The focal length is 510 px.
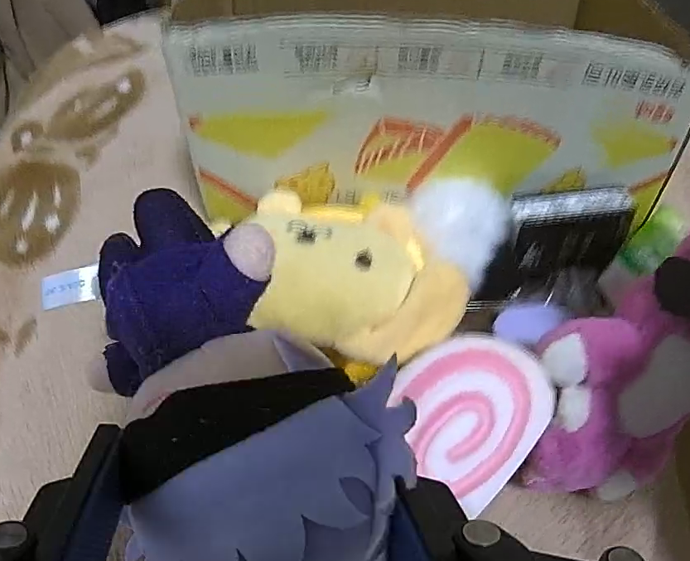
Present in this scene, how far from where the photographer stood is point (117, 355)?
0.125 m

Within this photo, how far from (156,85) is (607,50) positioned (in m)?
0.320

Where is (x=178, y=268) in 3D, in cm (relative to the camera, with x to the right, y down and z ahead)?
(-3.8, -0.3, 11.3)

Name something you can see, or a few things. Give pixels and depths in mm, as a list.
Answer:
- purple doll [251, 469]: 91 mm

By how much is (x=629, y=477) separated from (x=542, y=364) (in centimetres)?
6.2

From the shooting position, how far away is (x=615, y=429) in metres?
0.163

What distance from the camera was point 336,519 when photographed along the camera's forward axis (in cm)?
9.0

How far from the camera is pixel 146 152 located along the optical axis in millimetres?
310

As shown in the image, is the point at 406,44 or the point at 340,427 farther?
the point at 406,44

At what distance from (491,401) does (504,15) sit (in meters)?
0.258

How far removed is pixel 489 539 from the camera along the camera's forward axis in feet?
0.255

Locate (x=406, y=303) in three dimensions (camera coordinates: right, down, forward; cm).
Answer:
(2.3, 0.8, 19.1)

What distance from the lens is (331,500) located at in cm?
9.1

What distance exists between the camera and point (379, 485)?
0.314 feet

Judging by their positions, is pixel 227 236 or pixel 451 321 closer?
pixel 227 236

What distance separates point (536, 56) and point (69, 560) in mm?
212

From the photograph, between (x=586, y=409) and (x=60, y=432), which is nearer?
(x=586, y=409)

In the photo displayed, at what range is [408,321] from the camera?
0.190 meters
